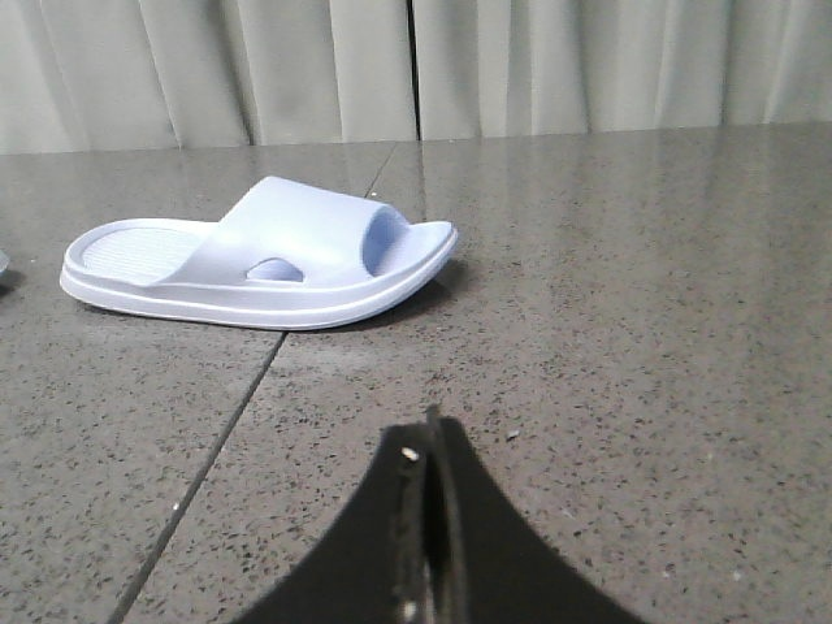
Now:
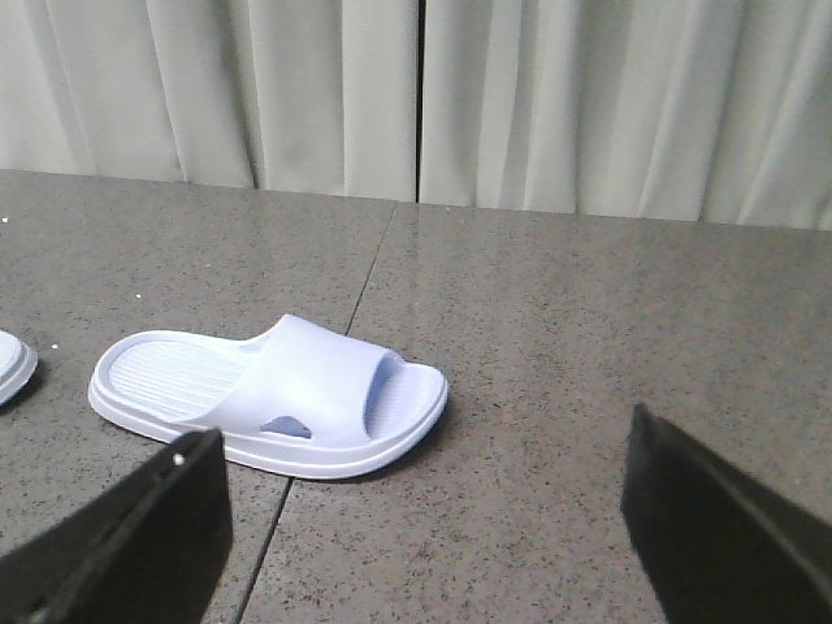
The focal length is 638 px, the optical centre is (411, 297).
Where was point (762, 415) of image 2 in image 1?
[824, 245]
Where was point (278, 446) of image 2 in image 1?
[266, 293]
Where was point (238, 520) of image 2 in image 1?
[224, 367]
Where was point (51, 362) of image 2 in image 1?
[27, 271]
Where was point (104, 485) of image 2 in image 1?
[73, 353]
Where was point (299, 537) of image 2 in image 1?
[294, 375]
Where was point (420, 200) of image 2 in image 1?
[422, 138]
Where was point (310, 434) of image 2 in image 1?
[302, 277]
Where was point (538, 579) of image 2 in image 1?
[580, 386]
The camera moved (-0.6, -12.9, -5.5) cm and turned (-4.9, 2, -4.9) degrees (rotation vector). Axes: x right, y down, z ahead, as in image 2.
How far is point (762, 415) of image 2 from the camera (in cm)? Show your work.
Match in image 1: (824, 245)
Lens distortion: small
Corrected for the turn = (824, 245) rotated by (4.9, -2, 4.9) degrees = (801, 226)
Parallax in y = 226 - 415 = -189 px
Pixels from centre = 226 - 297 = -71 px
Depth = (focal length * move down - pixels from centre * move ahead) / parallax = (638 * (-12.9) - (-71) * (-5.5)) / (-189) = (-8230.2 - 390.5) / (-189) = -8620.7 / (-189) = 45.6 cm
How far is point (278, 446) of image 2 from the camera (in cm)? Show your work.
Match in image 1: (266, 293)
Lens distortion: small
Corrected for the turn = (266, 293) rotated by (4.9, -2, 4.9) degrees = (245, 225)
Parallax in y = 225 - 446 = -221 px
Pixels from centre = 225 - 297 = -72 px
Depth = (focal length * move down - pixels from centre * move ahead) / parallax = (638 * (-12.9) - (-72) * (-5.5)) / (-221) = (-8230.2 - 396) / (-221) = -8626.2 / (-221) = 39.0 cm
